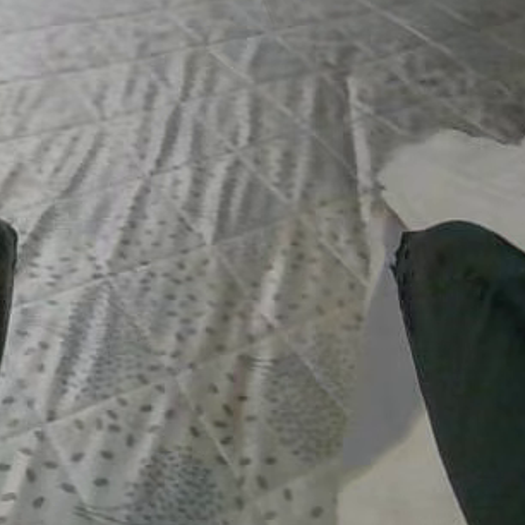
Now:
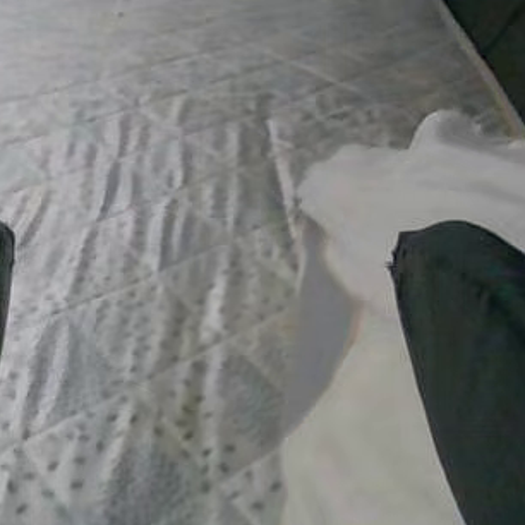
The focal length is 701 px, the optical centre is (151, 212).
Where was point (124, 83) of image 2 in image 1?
[194, 15]
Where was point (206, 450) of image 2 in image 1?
[245, 459]
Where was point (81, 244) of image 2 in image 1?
[131, 200]
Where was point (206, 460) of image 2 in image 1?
[244, 471]
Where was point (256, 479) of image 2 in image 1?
[295, 500]
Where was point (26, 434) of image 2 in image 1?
[51, 416]
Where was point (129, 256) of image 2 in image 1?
[182, 221]
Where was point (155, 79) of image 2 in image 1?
[228, 15]
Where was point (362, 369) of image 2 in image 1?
hidden
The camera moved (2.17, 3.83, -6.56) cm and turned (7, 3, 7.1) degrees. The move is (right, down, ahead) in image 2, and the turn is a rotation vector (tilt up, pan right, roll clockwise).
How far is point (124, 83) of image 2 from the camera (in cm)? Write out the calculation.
Same point in image 1: (194, 15)
Lens distortion: small
Without the rotation = (194, 15) rotated by (-7, -3, -7.1) degrees = (138, 103)
Disparity in y = 103 − 83 = 20 px
Pixels from centre = 103 − 212 = -109 px
Depth = (focal length × move down − pixels from centre × move ahead) / disparity = (701 × 3.83 − (-109) × (-6.56)) / 20 = (2684.83 − 715.04) / 20 = 1969.79 / 20 = 98.5 cm
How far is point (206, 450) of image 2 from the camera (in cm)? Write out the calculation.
Same point in image 1: (245, 459)
Lens distortion: small
Without the rotation = (245, 459) rotated by (-7, -3, -7.1) degrees = (248, 546)
Disparity in y = 546 − 450 = 96 px
Pixels from centre = 546 − 212 = 334 px
Depth = (focal length × move down − pixels from centre × move ahead) / disparity = (701 × 3.83 − 334 × (-6.56)) / 96 = (2684.83 − (-2191.04)) / 96 = 4875.87 / 96 = 50.8 cm
